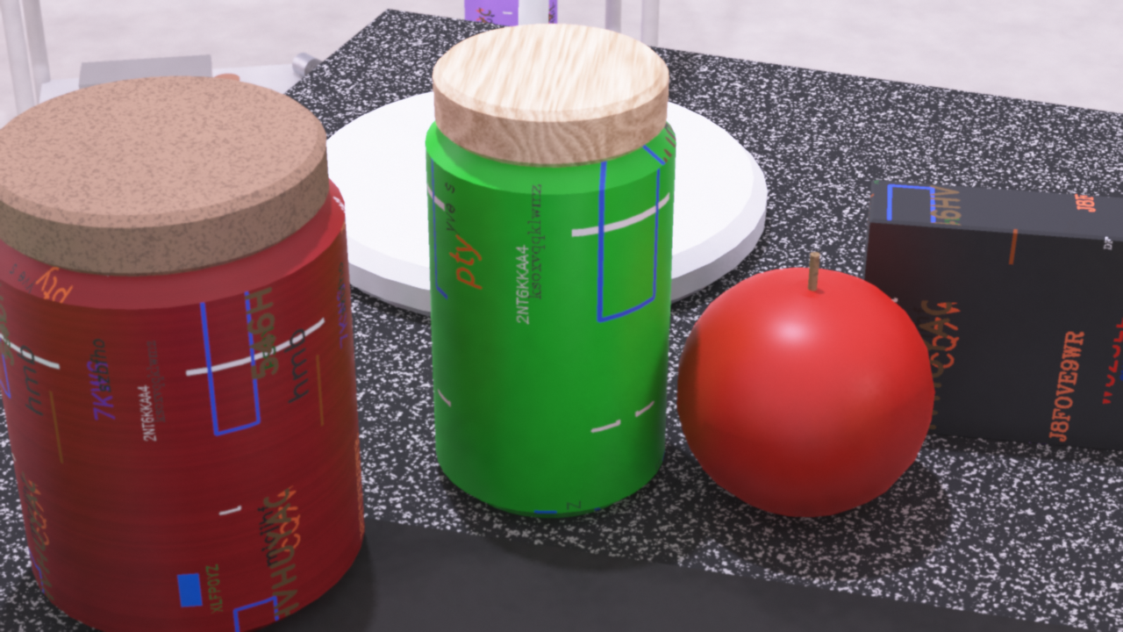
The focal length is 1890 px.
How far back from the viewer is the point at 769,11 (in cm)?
248.6

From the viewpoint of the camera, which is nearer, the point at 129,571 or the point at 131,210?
the point at 131,210

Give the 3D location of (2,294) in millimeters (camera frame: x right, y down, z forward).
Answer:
(-124, -5, 419)

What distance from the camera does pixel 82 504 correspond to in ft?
1.433

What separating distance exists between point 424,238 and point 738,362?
0.162 metres

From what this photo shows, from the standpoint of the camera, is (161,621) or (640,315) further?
(640,315)

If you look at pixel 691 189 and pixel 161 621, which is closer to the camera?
pixel 161 621

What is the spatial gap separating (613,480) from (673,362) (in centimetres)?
8.5

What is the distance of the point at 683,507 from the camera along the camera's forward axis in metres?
0.515

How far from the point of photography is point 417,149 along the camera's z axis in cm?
66.8

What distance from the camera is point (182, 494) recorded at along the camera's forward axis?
0.432 meters

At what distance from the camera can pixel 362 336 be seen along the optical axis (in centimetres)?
59.2

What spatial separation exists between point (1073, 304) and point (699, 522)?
4.69 inches

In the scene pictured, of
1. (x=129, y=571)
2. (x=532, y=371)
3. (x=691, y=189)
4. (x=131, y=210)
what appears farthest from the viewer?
(x=691, y=189)

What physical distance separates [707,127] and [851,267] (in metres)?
0.086

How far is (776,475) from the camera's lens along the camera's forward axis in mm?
482

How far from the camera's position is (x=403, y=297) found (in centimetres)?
59.8

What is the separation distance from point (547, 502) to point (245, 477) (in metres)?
0.096

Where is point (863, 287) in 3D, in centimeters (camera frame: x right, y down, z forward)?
(8.0, -0.8, 49.6)

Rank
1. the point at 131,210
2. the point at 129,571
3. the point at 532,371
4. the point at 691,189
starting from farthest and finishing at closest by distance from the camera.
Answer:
the point at 691,189, the point at 532,371, the point at 129,571, the point at 131,210

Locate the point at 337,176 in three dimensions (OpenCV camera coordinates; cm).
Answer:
(-7.7, -4.8, 64.9)

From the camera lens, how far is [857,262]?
635 millimetres

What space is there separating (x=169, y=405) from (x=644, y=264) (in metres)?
0.126
